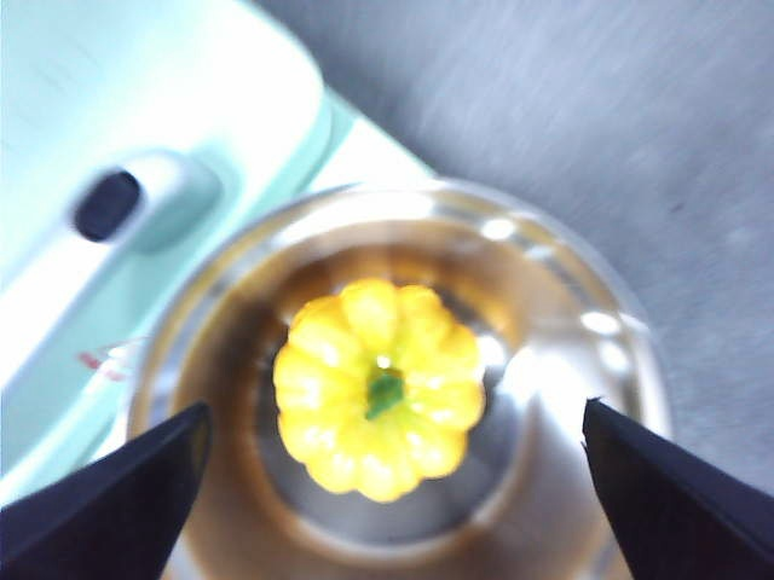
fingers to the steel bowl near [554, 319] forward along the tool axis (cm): 5.0
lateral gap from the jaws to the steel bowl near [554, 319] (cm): right 4.8
